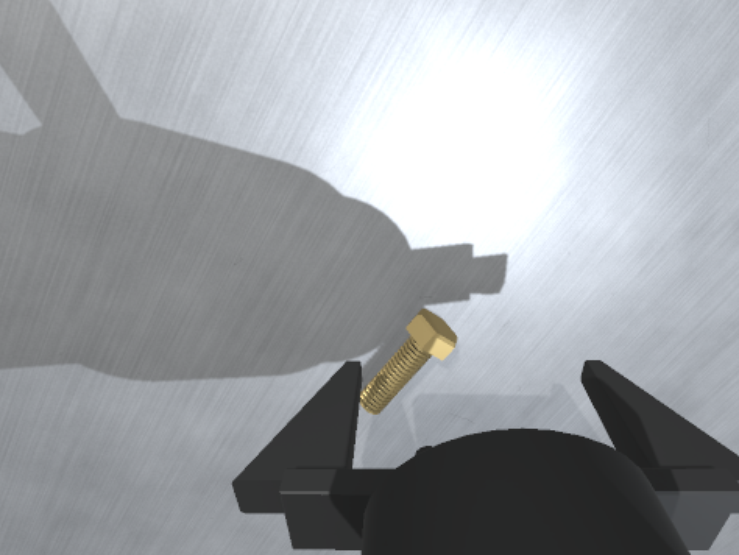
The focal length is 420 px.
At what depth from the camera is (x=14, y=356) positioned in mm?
158

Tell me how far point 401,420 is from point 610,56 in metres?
0.166

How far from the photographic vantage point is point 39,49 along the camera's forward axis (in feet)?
0.381

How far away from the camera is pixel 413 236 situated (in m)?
0.153

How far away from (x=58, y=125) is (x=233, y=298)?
0.071 metres

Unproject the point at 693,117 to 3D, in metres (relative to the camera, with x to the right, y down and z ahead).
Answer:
(0.117, -0.058, 0.142)

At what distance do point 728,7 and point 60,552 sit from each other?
34.9 cm

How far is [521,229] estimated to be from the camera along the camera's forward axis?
15.6 cm

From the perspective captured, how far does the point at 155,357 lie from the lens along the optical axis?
16.5cm

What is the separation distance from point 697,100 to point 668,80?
0.051ft

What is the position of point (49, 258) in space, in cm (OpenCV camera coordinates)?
(-10.2, -0.7, 14.3)

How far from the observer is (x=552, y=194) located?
0.495 feet

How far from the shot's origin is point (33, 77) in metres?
0.119

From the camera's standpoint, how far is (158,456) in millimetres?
189

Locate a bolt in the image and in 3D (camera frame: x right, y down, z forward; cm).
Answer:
(409, 359), at (1.6, 3.1, 16.2)
